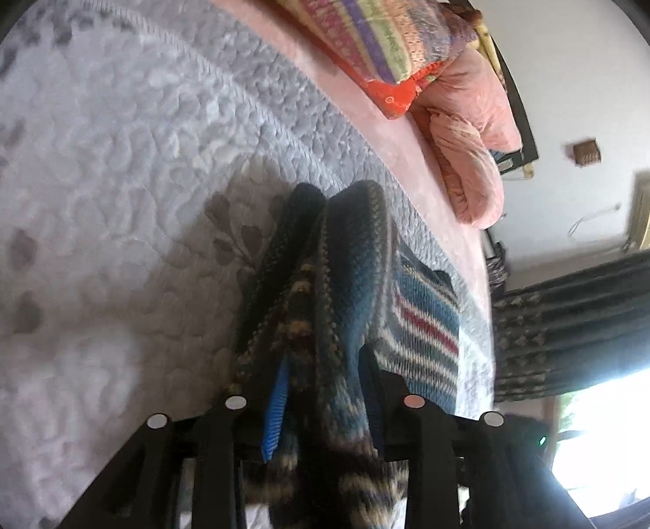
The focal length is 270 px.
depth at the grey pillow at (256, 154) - grey pillow not found
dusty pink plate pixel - no dusty pink plate in view
